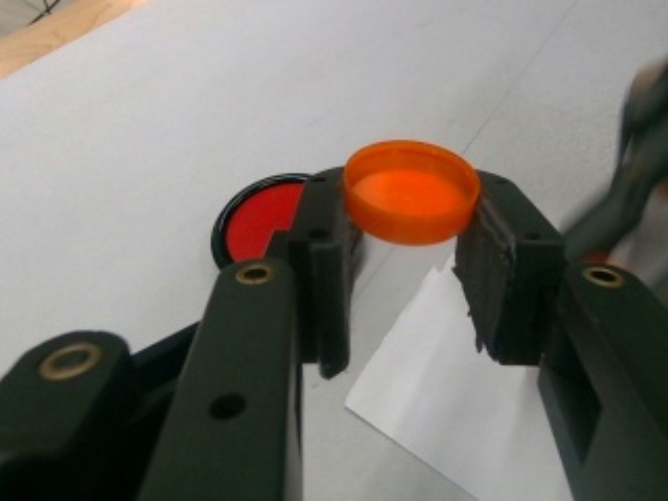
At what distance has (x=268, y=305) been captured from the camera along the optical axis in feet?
0.229

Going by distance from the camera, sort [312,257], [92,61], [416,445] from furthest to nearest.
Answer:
1. [92,61]
2. [416,445]
3. [312,257]

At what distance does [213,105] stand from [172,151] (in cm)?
4.4

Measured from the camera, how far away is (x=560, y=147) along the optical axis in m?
0.240

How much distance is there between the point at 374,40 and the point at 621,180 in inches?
9.25

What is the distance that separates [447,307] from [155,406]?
14.3cm

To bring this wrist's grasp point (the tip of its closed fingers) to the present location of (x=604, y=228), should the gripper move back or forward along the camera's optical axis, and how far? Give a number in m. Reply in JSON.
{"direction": "forward", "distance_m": 0.022}

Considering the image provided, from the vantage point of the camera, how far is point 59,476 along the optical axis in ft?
0.160

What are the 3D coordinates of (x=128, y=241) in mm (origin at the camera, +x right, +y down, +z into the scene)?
(-99, -5, 229)

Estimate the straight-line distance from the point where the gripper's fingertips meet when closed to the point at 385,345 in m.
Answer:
0.087

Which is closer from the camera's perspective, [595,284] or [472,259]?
[595,284]

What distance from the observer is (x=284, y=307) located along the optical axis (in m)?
0.069

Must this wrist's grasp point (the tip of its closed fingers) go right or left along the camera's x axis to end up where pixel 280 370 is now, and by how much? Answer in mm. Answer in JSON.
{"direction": "left", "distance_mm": 21}

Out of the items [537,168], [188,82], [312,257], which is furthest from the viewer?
[188,82]

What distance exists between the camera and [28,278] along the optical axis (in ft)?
0.725

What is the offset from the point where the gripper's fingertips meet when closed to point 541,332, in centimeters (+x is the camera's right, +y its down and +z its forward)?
(2.5, 2.0, -2.4)

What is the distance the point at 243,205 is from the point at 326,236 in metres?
0.145

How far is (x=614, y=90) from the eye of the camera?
264mm

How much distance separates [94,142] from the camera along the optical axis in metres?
0.276

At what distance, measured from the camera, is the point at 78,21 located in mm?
406

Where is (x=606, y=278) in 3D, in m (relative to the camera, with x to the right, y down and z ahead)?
(0.046, 0.005, 0.073)

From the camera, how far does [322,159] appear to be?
9.85 inches

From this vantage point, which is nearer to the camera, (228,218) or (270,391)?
(270,391)

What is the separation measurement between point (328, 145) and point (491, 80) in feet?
0.381

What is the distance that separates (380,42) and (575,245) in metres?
0.237

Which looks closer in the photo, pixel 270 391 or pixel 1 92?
pixel 270 391

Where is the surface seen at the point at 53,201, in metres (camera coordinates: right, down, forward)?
(-0.146, -0.026, 0.250)
